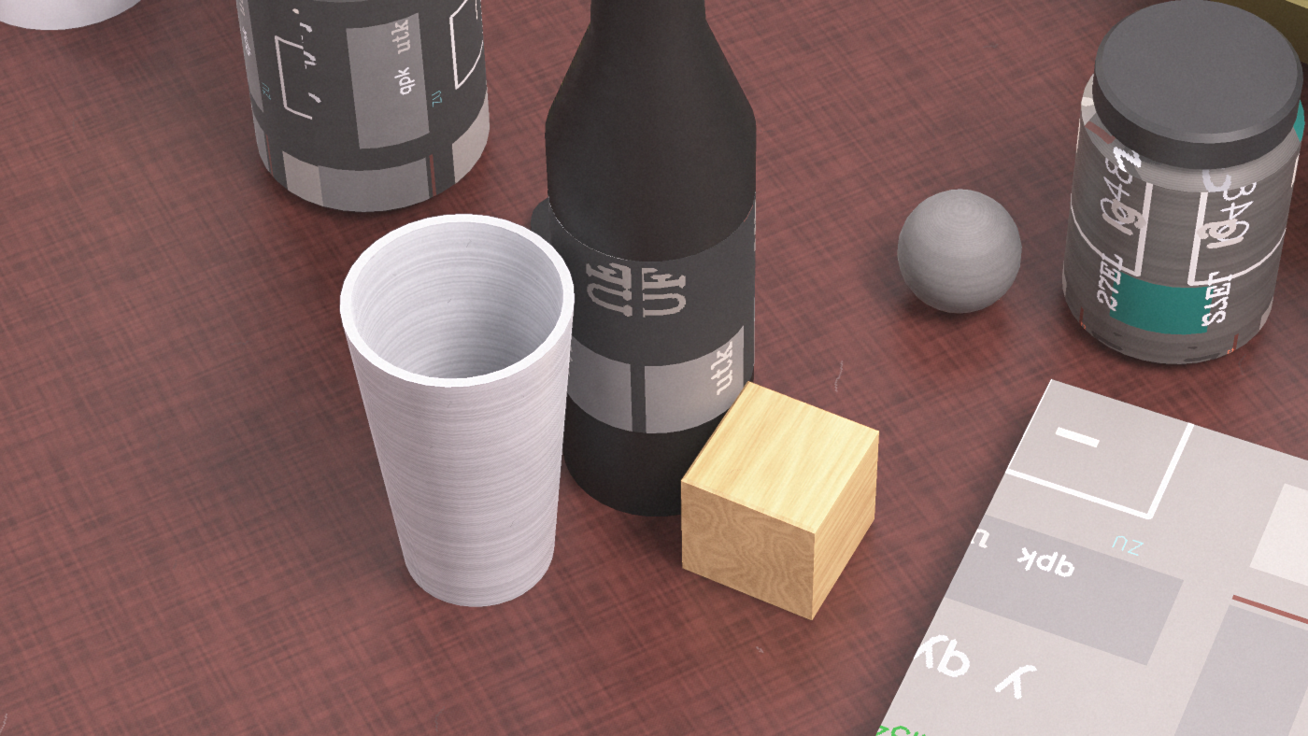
Can you estimate how wide the ball actually is, in inches? Number only.

1.5

Can you estimate how wide the cup actually is, in inches? Number only.

2.3

The block is how far from the camera, in inches? Number only.

38.9

